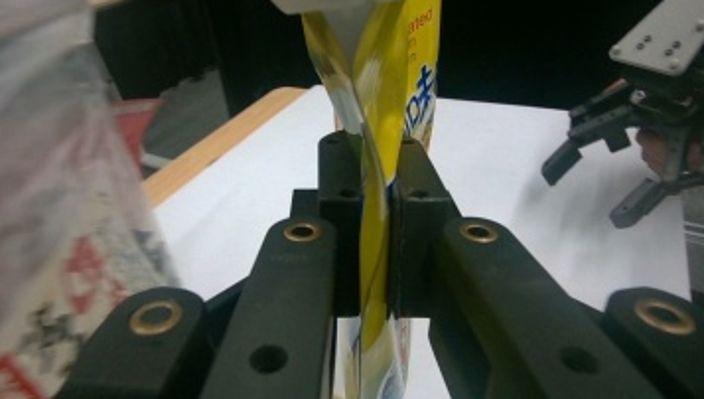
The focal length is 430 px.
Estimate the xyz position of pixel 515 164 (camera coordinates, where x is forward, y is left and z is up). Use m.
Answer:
(0.491, -0.186, 0.040)

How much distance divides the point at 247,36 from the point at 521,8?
3.428 feet

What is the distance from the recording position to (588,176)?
1.513 feet

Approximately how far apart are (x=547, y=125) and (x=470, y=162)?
0.13 m

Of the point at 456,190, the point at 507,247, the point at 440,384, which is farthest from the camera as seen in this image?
the point at 456,190

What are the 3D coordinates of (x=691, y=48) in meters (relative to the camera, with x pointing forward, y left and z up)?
(0.300, -0.236, 0.105)

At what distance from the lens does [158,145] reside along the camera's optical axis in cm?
207.7

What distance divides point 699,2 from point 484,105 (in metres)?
0.31

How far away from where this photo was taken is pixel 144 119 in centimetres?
28.0

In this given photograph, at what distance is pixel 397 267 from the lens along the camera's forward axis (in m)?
0.09

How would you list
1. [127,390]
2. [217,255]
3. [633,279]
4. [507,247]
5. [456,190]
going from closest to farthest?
[127,390] → [507,247] → [633,279] → [217,255] → [456,190]

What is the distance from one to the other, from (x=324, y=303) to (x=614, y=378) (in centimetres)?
3.6

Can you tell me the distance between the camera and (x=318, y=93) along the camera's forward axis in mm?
708

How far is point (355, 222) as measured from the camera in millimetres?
85

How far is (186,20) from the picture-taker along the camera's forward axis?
2573mm

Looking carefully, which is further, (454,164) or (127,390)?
(454,164)

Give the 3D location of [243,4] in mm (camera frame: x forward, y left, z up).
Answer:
(1434, 372, 667)

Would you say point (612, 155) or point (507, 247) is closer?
point (507, 247)

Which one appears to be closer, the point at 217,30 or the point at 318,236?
the point at 318,236

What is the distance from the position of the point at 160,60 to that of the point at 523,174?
8.314 feet

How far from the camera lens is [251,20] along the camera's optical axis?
1450mm

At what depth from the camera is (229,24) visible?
1.49m

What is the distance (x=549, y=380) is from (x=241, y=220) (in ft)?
1.43
